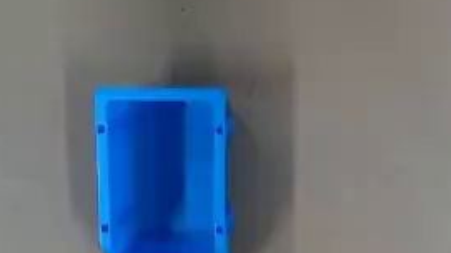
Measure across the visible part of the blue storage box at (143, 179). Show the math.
Real span ≈ 11.3 cm
Opposite edges: (97, 180), (227, 179)
Apparent span = √((227 - 97)² + (180 - 179)²) = 130 px
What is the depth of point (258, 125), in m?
0.630
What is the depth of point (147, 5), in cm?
61.6
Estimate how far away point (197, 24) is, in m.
0.617
